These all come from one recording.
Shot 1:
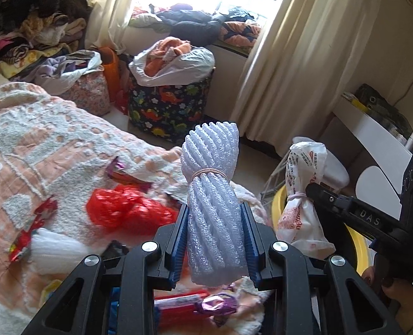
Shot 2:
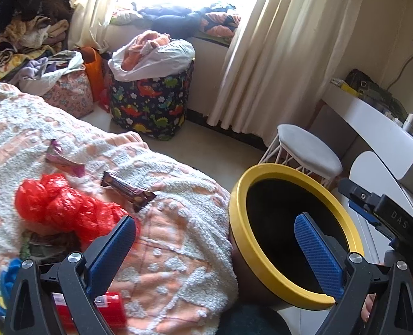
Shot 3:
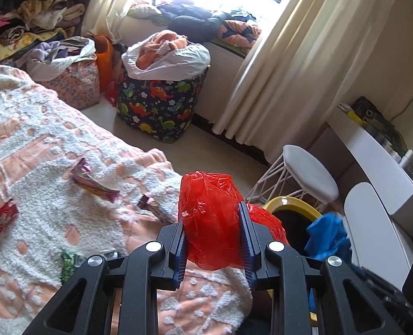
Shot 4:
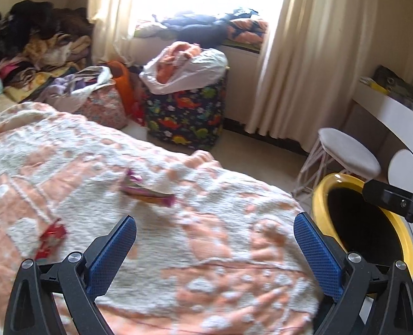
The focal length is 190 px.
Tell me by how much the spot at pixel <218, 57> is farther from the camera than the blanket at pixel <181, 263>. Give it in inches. 31.5 inches
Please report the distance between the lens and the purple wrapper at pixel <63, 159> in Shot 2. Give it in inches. 8.0 inches
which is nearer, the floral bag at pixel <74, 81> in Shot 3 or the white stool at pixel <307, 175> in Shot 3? the white stool
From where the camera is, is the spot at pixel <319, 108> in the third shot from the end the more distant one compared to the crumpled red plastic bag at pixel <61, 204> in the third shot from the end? yes
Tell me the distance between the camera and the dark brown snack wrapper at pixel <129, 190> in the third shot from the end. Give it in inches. 8.6 inches
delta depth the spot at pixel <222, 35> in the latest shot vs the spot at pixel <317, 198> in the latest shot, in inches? 32.8 inches
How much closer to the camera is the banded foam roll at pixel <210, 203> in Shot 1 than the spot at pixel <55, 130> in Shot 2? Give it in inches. 5.6 inches
